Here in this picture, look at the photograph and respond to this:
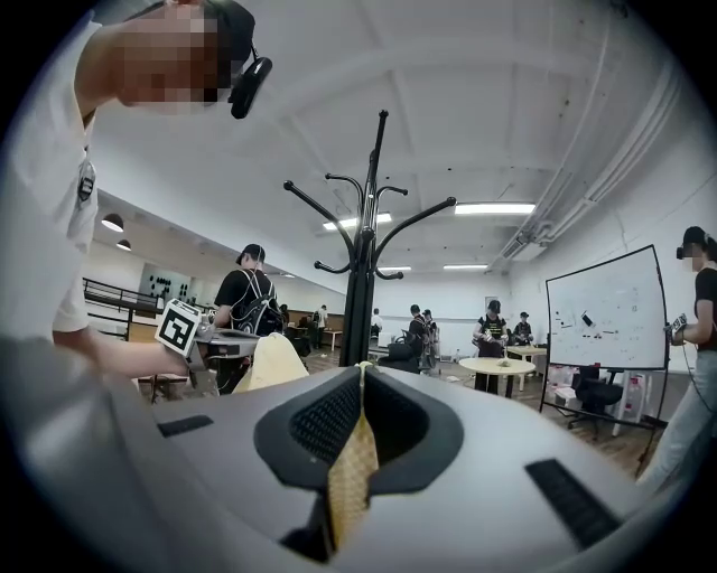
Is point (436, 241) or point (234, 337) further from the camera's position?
point (436, 241)

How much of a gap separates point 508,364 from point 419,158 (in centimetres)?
314.6

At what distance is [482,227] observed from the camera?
3.396 metres

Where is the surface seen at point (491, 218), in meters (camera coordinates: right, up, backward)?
(2.683, 1.418, -2.975)

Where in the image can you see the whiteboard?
[601,326]

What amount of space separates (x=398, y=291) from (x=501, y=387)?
4.153m

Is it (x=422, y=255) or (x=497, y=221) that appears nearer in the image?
(x=497, y=221)

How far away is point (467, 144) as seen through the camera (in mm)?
1837

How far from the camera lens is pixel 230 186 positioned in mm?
2304

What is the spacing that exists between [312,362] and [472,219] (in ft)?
17.083

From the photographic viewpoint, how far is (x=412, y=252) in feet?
16.576

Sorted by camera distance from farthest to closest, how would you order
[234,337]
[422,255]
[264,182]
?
[422,255]
[264,182]
[234,337]

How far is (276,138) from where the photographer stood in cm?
189.9

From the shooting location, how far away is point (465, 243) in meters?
4.177

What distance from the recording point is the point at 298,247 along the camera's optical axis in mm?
4045

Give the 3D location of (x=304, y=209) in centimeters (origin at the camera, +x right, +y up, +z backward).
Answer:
(-134.6, 170.3, -351.3)

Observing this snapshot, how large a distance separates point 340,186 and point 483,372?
3.610 metres

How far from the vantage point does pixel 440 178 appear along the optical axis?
2.540 meters
